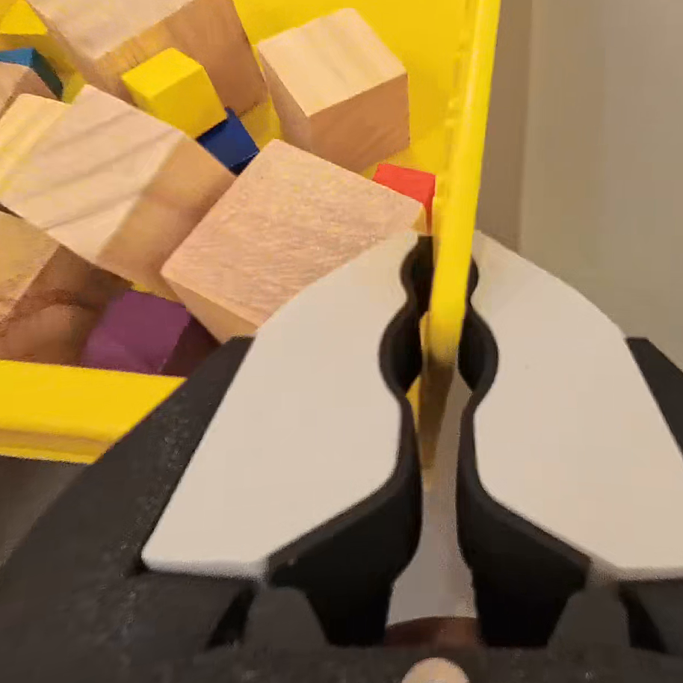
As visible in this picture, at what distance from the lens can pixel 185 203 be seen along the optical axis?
0.17m

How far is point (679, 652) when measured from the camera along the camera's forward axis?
55mm

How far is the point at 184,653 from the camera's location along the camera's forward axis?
0.204 ft

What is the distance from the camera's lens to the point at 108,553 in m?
0.07

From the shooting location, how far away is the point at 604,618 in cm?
5.8

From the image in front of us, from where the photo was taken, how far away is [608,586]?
0.06m

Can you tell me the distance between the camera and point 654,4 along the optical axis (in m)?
0.23

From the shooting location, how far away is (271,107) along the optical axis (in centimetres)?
24.2

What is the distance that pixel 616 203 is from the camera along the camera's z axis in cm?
20.3
